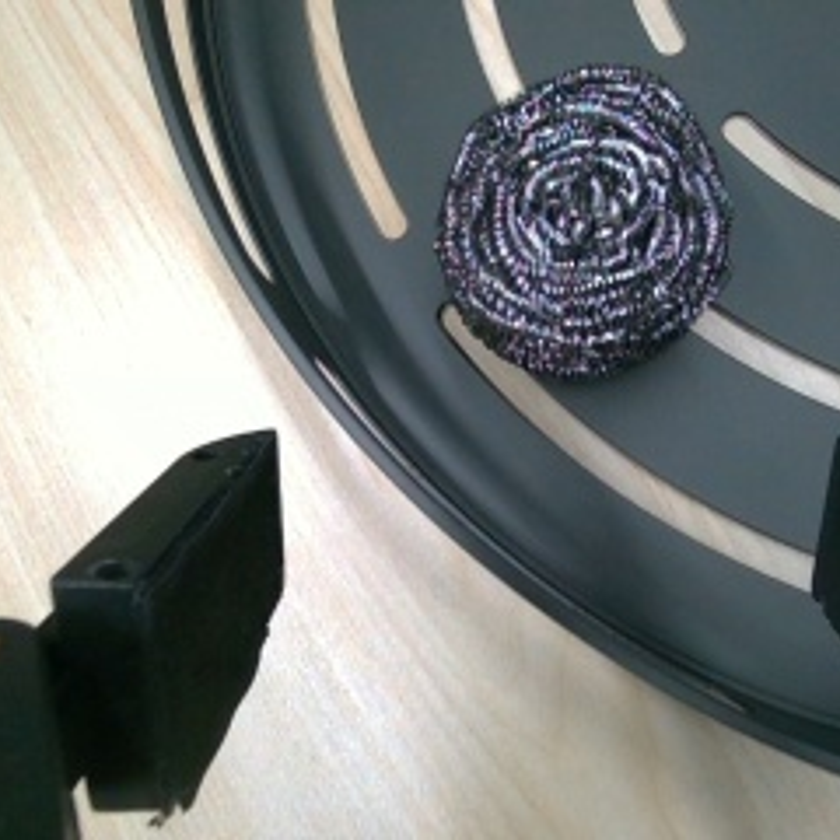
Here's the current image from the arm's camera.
Right or left? Which way must the round steel-wool scourer be moved for it to appear horizontally centred in the photo? -> Left.
Check this for me: is the round steel-wool scourer narrower than 0.086 metres? Write 1 for yes and 0 for no. -> 1
